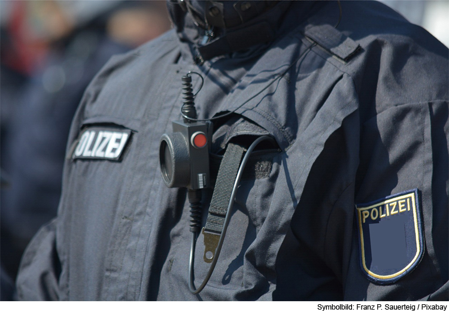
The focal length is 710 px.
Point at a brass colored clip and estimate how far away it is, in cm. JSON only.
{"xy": [210, 245], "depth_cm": 79.6}
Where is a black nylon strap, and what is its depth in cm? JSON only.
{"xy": [223, 188], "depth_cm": 79.2}
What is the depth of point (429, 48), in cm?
81.8
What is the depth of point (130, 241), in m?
0.870
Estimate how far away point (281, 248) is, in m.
0.783
